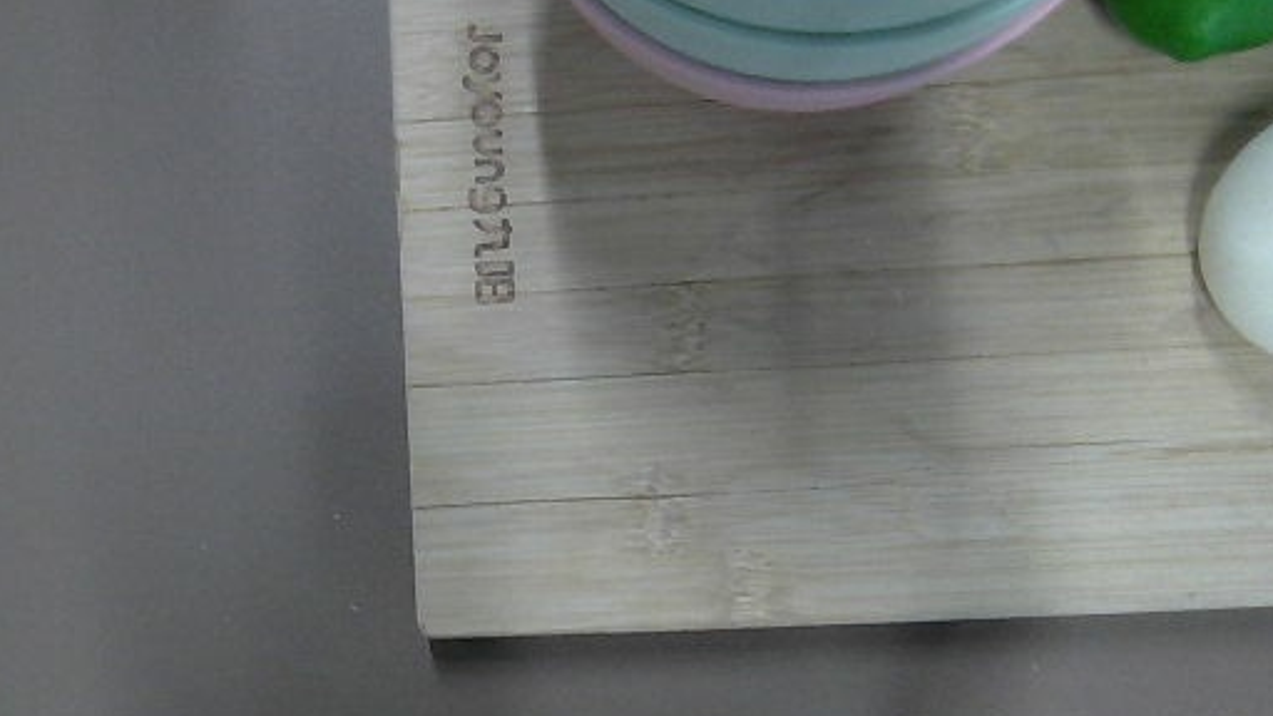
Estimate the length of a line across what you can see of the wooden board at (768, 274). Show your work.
Real size ≈ 19.5 cm
Endpoints: (404, 274), (1197, 274)
Apparent size = 1197 - 404 = 793 px
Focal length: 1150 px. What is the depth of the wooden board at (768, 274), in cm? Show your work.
Distance = focal length * real size / apparent size = 1150 * 19.5 / 793 = 28.3 cm
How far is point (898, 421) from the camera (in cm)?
28.5
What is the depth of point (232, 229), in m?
0.309
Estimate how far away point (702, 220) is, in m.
0.288
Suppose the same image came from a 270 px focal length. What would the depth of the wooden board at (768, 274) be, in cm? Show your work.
Distance = focal length * real size / apparent size = 270 * 19.5 / 793 = 6.6 cm
